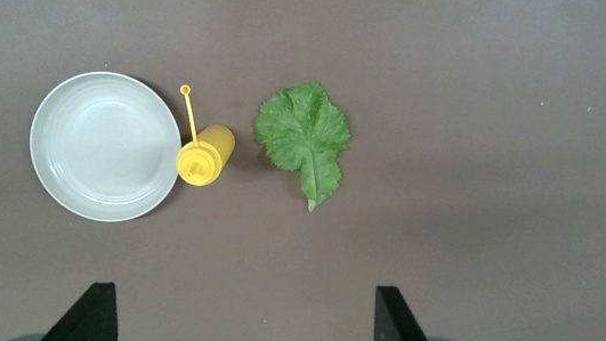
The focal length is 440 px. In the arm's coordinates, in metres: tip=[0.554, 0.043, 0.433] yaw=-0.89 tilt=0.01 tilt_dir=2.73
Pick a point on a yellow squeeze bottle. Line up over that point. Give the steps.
Yellow squeeze bottle: pixel (203, 156)
Where the gripper would land: (270, 142)
Error right in the picture ≈ -0.064 m
Error up in the picture ≈ 0.005 m, ignoring height (the point only appears below the landing spot because of the viewpoint)
Picture right, in the arm's axes = (cos(yaw), sin(yaw)) = (cos(-0.89), sin(-0.89)) = (0.629, -0.777)
Picture up, in the arm's axes = (-sin(yaw), cos(yaw)) = (0.777, 0.629)
Move = error right × picture right + error up × picture up = -0.064 × (0.629, -0.777) + 0.005 × (0.777, 0.629) = (-0.036, 0.053) m
Goal = tip + move = (0.554, 0.043) + (-0.036, 0.053) = (0.518, 0.096) m
Distance to move = √((-0.036)² + 0.053²) = 0.064 m
Lined up before moving (within 0.02 m)? 0.064 ≥ 0.02, so no
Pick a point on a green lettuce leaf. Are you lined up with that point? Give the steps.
Green lettuce leaf: pixel (300, 130)
Where the gripper would land: (270, 142)
Error right in the picture ≈ 0.040 m
Error up in the picture ≈ 0.016 m
Picture right, in the arm's axes = (cos(yaw), sin(yaw)) = (cos(-0.89), sin(-0.89)) = (0.629, -0.777)
Picture up, in the arm's axes = (-sin(yaw), cos(yaw)) = (0.777, 0.629)
Move = error right × picture right + error up × picture up = 0.040 × (0.629, -0.777) + 0.016 × (0.777, 0.629) = (0.038, -0.021) m
Goal = tip + move = (0.554, 0.043) + (0.038, -0.021) = (0.592, 0.022) m
Distance to move = √(0.038² + (-0.021)²) = 0.043 m
Lined up (within 0.02 m)? 0.043 ≥ 0.02, so no
